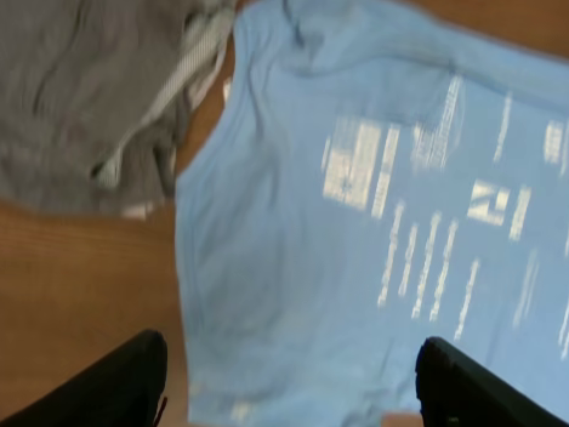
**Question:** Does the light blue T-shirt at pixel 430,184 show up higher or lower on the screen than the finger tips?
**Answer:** higher

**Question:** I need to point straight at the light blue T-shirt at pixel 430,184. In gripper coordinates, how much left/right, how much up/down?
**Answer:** right by 5.9 inches, then down by 3.6 inches

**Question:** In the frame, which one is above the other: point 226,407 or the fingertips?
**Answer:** the fingertips

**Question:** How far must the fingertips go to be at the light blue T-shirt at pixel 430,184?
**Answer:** 14.8 inches

